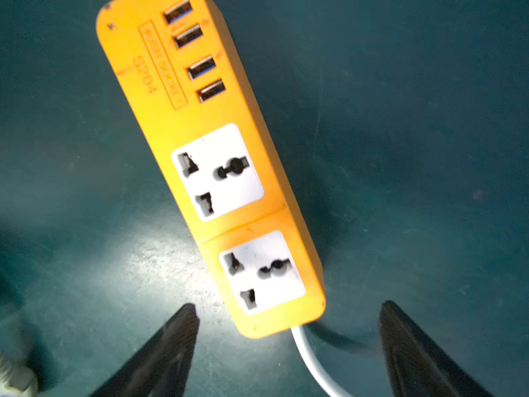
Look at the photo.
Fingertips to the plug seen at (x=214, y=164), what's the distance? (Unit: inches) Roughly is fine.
My estimate: 3 inches.
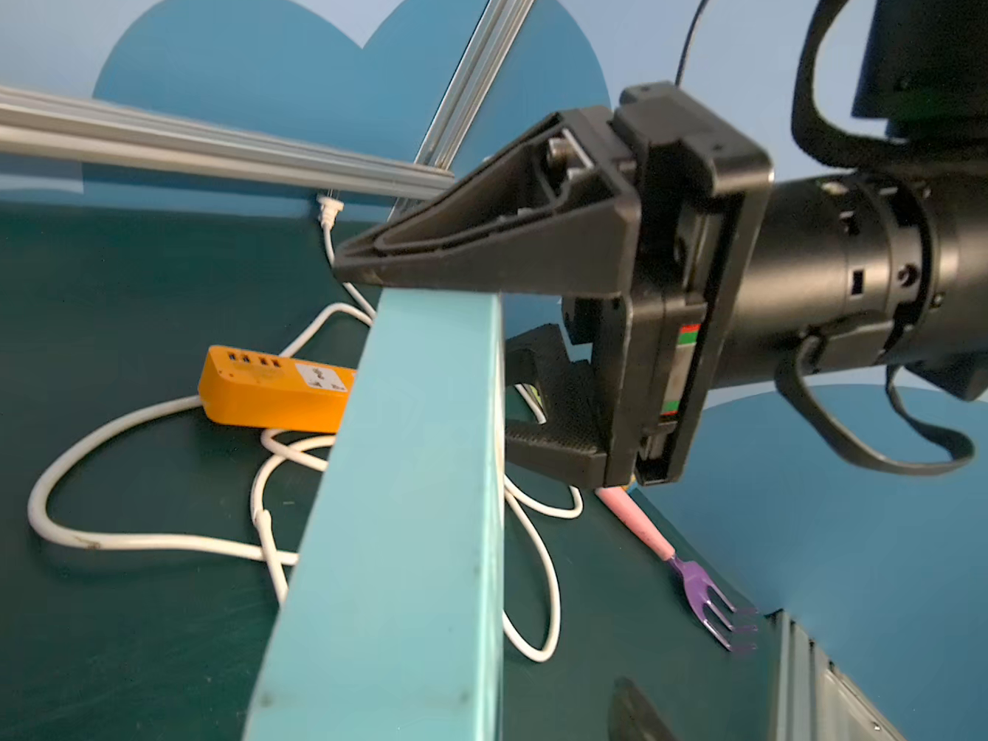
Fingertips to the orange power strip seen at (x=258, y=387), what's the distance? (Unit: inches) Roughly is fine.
My estimate: 10 inches.
